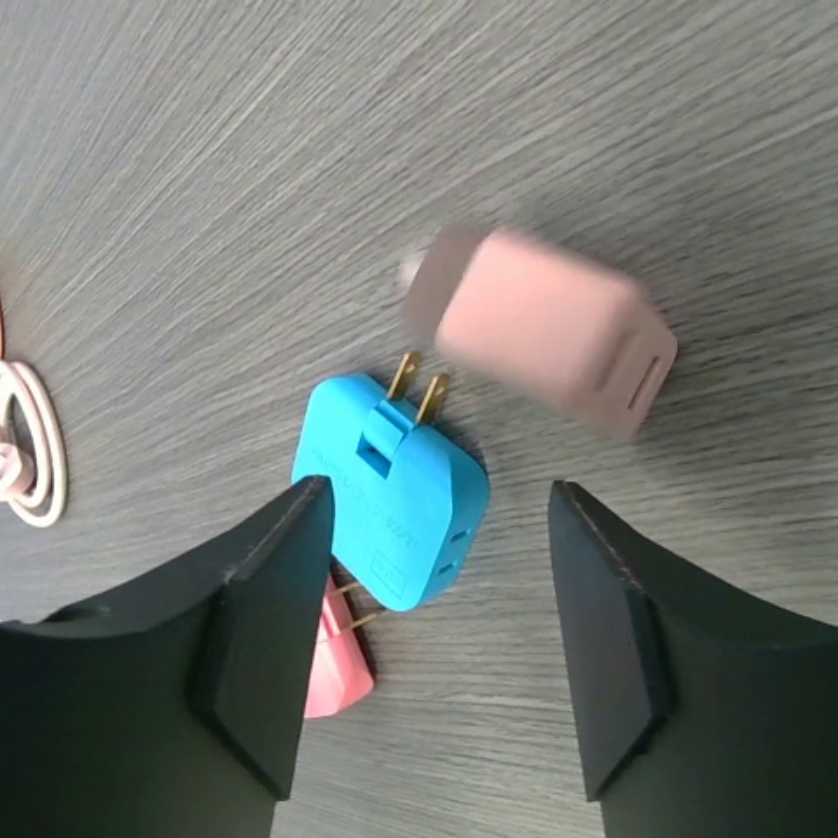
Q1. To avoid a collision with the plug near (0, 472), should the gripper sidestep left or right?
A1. right

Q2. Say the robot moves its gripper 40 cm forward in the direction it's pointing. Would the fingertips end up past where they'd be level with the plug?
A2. yes

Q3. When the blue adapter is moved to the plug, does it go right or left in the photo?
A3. left

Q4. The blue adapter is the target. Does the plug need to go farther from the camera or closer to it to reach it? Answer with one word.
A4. closer

